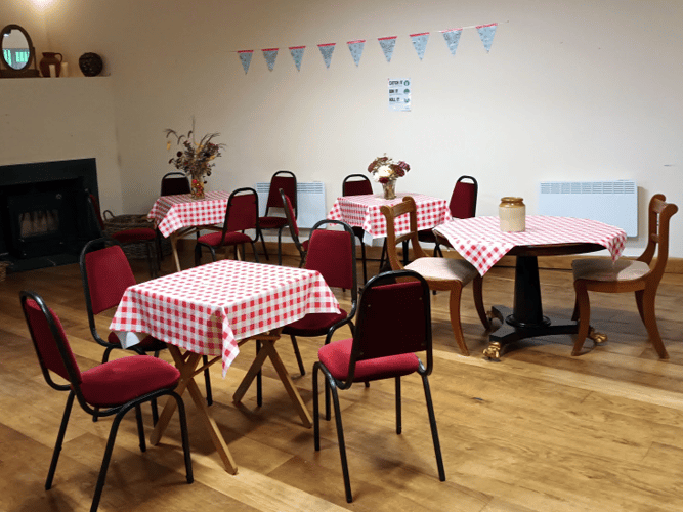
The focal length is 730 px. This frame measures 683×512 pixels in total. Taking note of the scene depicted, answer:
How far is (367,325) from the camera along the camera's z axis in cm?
266

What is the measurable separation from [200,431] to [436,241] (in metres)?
2.31

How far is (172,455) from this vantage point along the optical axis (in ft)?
10.6

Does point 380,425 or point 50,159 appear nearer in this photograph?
point 380,425

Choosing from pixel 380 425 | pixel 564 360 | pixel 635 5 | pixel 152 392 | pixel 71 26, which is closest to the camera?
pixel 152 392

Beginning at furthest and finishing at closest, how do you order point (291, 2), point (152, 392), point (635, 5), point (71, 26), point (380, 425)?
point (71, 26)
point (291, 2)
point (635, 5)
point (380, 425)
point (152, 392)

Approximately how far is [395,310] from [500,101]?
13.4ft

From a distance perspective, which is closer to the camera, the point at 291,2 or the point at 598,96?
the point at 598,96

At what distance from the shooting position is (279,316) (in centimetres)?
313

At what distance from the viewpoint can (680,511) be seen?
2.63 meters

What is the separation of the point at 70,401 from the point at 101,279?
0.75 metres

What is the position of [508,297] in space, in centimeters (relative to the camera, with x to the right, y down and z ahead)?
(124, 31, 548)

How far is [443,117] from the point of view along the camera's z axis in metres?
6.54

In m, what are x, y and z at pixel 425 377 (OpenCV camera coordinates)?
(0.34, 0.49, 2.94)

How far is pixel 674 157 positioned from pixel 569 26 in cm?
133

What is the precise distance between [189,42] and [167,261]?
7.72 feet

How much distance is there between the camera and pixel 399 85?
6674 mm

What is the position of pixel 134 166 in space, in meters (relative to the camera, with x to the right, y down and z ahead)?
(-2.39, -1.03, 8.38)

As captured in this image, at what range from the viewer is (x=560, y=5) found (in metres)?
5.91

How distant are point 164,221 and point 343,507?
155 inches

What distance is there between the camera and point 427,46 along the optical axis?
21.3 feet

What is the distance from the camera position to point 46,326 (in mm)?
2559

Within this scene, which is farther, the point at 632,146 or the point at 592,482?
the point at 632,146
